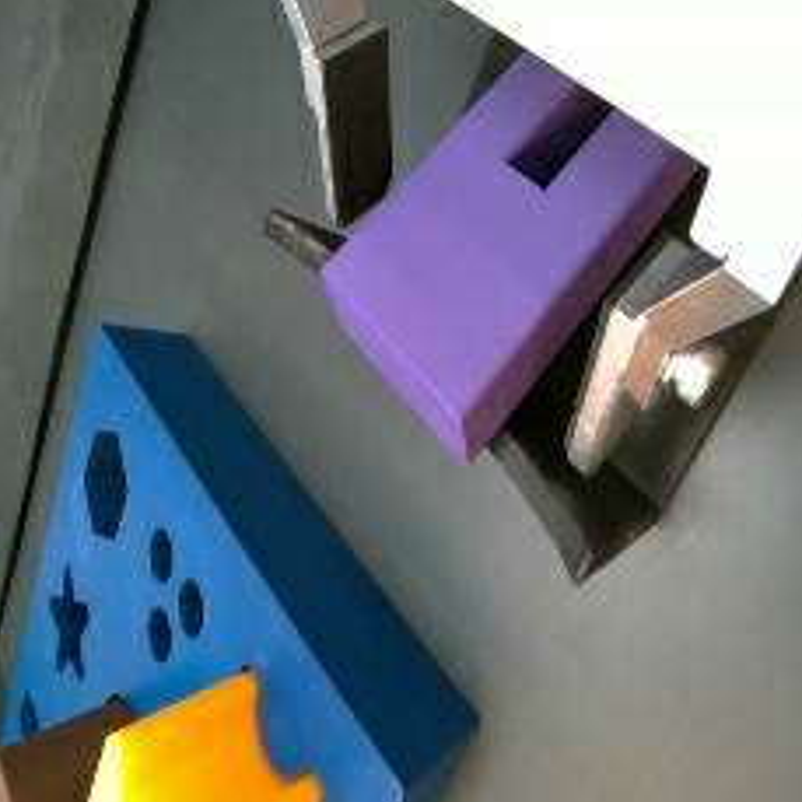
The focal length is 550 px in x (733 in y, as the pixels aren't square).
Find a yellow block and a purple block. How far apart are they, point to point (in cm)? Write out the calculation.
Yellow block: at (197, 775), depth ≈ 18.2 cm
Purple block: at (467, 281), depth ≈ 13.4 cm
Difference across the image ≈ 14.4 cm
Depth difference = 18.2 − 13.4 = 4.8 cm
Total distance = √(difference across the image² + depth difference²) = √(14.4² + 4.8²) = 15.2 cm
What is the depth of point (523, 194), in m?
0.141
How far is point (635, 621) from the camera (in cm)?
17.7
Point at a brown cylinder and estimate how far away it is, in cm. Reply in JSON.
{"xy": [40, 786], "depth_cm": 21.7}
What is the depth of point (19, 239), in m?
0.368
